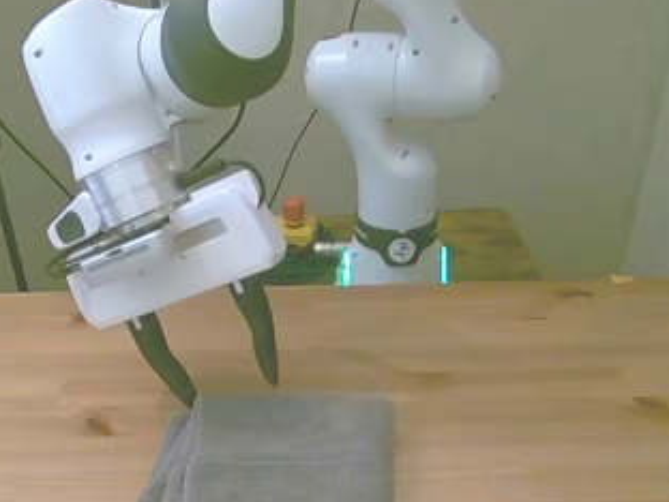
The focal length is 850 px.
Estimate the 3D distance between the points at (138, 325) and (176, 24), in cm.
26.1
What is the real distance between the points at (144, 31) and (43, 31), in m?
0.085
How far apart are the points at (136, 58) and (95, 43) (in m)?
0.046
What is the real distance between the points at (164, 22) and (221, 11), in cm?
5.5
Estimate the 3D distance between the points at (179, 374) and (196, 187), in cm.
17.5
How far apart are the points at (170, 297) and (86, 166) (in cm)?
12.8
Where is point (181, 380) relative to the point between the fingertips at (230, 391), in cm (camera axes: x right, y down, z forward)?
-4.5, -0.9, 0.8
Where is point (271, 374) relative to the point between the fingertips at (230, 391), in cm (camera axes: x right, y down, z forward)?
3.7, -1.6, -2.9
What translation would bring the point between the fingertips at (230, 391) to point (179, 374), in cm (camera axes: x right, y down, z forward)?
-4.7, -1.5, 0.7
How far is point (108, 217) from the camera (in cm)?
68.6
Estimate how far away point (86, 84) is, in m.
0.651
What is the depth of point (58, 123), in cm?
66.7
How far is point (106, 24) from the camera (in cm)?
66.2
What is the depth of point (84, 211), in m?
0.696
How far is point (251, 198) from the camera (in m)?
0.678
